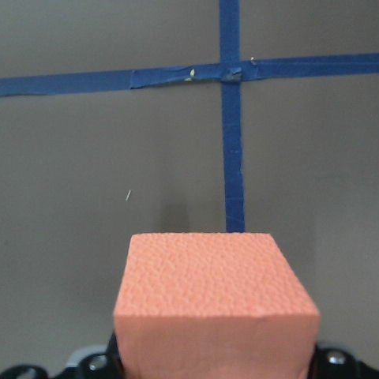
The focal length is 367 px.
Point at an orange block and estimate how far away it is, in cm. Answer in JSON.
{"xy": [215, 292], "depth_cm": 12.1}
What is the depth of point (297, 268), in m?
0.196
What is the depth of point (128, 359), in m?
0.108
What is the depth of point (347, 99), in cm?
18.4
